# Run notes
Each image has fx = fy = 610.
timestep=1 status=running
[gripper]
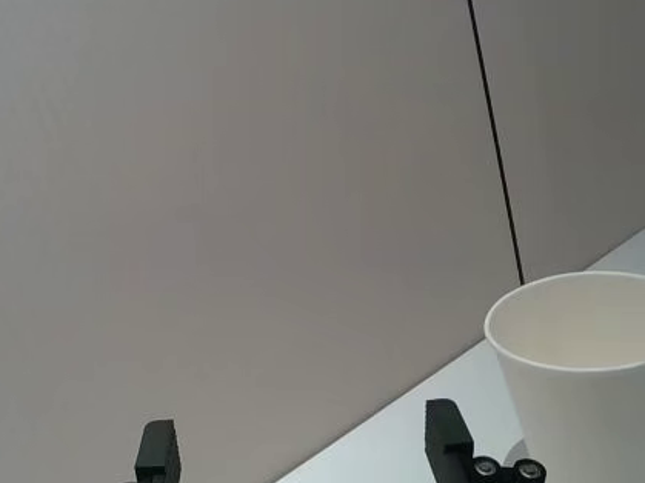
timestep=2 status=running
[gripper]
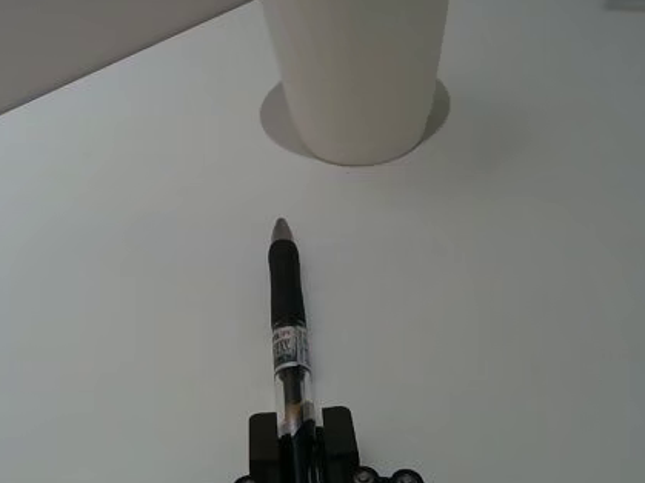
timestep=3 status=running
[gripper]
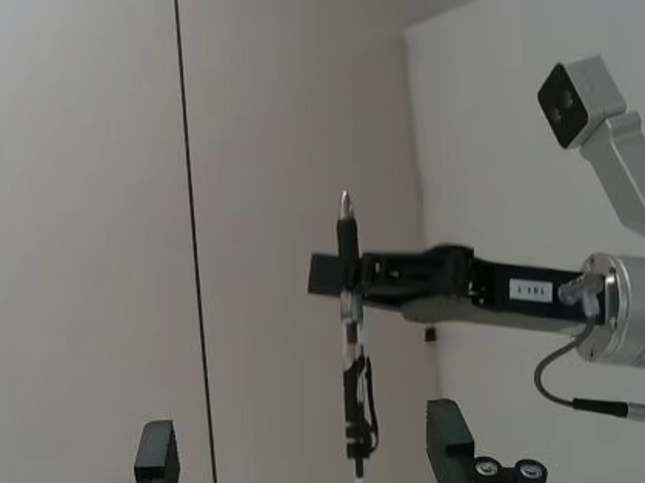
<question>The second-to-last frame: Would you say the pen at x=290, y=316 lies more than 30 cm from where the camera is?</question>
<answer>No.</answer>
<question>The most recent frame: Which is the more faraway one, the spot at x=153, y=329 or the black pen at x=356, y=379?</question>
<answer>spot at x=153, y=329</answer>
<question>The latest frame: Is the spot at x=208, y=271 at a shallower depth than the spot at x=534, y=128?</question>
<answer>Yes.</answer>
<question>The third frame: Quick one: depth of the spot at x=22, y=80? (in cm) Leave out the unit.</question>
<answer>42.7</answer>
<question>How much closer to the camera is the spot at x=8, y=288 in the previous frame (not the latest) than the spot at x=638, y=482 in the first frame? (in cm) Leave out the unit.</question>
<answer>4.2</answer>
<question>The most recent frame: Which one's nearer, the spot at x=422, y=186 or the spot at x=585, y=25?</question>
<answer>spot at x=585, y=25</answer>
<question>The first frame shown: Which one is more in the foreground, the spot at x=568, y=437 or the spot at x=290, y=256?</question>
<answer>spot at x=568, y=437</answer>
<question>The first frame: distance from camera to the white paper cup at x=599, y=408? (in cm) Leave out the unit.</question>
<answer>26.0</answer>
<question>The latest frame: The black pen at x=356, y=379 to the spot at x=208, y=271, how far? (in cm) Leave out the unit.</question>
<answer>27.1</answer>
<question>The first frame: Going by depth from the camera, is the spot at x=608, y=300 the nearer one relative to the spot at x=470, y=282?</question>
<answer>Yes.</answer>
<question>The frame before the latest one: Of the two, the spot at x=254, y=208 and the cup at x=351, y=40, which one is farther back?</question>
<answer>spot at x=254, y=208</answer>
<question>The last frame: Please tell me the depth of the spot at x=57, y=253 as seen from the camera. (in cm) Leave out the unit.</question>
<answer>43.4</answer>
